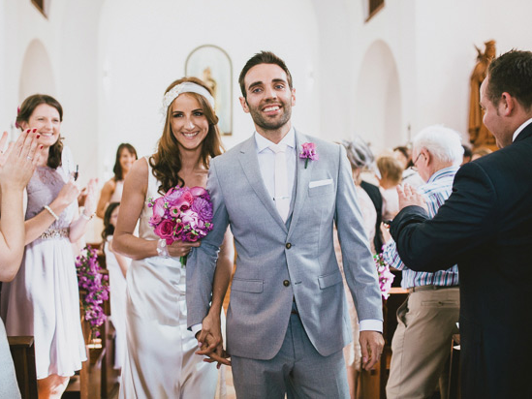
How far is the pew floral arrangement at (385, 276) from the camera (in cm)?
330.7
